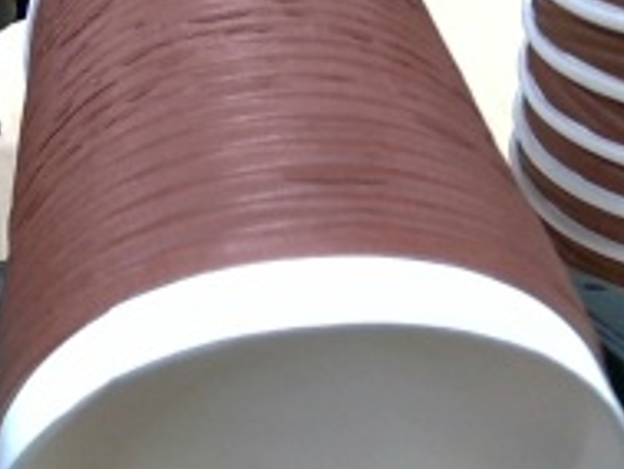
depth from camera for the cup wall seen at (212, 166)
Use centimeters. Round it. The depth is 6 cm.
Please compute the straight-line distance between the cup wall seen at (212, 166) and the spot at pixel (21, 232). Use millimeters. My estimate is 24 mm.
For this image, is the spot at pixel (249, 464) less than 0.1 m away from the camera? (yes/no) yes
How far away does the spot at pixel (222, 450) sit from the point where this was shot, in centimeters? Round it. Around 7 cm.
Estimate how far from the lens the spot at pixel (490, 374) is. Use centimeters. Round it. Roughly 6 cm.
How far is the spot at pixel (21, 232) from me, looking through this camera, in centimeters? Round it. About 7 cm.
